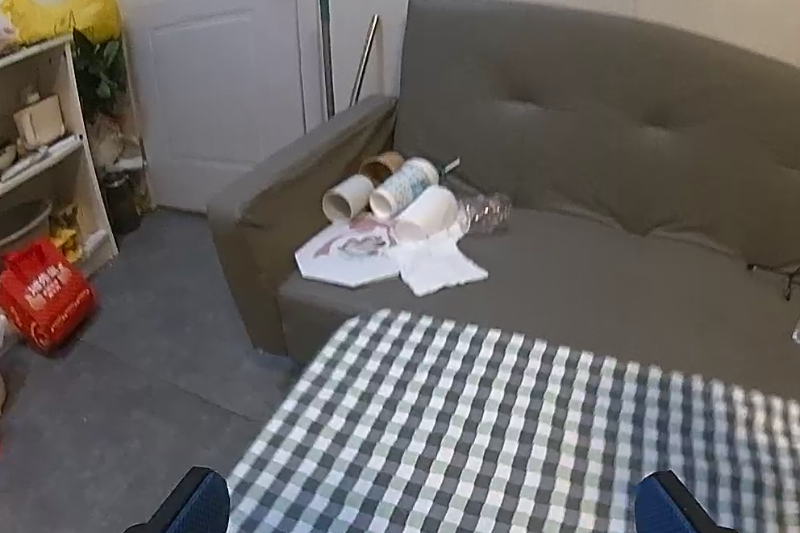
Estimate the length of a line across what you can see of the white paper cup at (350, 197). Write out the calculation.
Real size ≈ 11.7 cm
Opposite edges: (325, 214), (373, 183)
Apparent size = √((373 - 325)² + (214 - 183)²) = 57 px
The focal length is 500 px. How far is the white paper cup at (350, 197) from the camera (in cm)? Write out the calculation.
Distance from the camera = focal length · real size / apparent size = 500 · 11.7 / 57 = 102.6 cm
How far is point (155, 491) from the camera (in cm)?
82.5
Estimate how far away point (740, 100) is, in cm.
77.8
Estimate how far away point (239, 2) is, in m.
1.14
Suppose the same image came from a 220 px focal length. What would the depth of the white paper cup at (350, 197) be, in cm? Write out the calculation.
Distance from the camera = focal length · real size / apparent size = 220 · 11.7 / 57 = 45.2 cm
